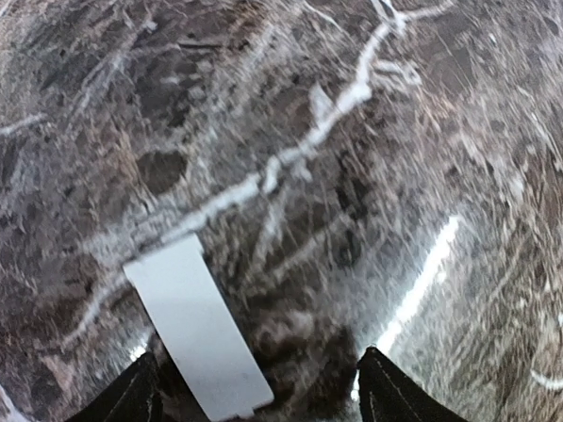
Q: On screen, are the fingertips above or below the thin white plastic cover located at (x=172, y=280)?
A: Below.
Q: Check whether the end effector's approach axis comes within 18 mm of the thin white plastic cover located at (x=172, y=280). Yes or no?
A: no
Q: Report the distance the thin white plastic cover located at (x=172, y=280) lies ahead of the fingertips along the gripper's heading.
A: 17 mm.
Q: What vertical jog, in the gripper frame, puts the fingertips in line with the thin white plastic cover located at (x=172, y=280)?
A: 22 mm up.
